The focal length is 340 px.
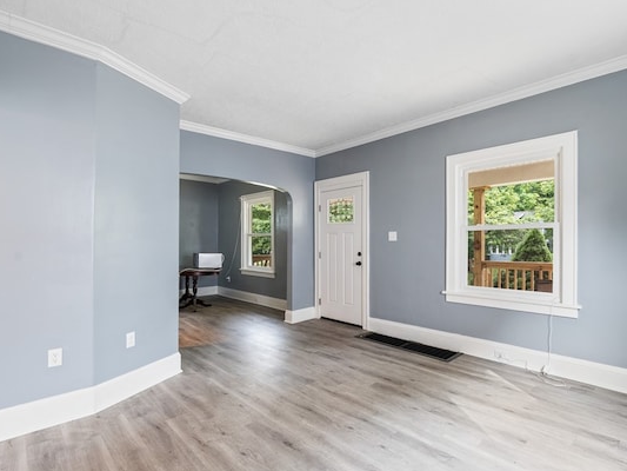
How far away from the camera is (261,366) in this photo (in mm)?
3327

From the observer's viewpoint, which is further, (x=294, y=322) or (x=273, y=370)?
(x=294, y=322)

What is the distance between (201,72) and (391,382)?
9.97 ft

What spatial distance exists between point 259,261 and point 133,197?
14.1ft

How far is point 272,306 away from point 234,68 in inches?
175

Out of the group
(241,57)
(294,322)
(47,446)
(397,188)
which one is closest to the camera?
(47,446)

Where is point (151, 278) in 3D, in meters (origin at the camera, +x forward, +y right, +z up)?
(2.96, -1.37, -0.37)

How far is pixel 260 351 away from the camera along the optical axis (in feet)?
12.4

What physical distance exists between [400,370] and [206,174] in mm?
3084

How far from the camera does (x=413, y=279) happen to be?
4038 mm

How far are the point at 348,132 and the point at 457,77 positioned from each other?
169 centimetres

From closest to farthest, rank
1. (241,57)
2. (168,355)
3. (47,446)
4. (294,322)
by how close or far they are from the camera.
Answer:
(47,446) < (241,57) < (168,355) < (294,322)

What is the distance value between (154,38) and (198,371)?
2.75 m

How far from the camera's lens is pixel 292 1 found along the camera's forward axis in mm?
1995

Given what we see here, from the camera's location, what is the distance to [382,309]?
4383 millimetres

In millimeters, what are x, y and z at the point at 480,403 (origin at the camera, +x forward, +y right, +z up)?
(2485, 1244, -1247)

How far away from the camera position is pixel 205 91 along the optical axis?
3.20m

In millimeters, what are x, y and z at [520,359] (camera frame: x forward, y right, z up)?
(3118, 1939, -1162)

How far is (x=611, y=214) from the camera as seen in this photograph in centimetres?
264

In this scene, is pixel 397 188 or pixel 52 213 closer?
pixel 52 213

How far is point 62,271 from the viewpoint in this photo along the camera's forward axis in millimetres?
2366

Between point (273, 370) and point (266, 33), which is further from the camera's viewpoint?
point (273, 370)

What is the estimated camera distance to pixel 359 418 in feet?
7.60
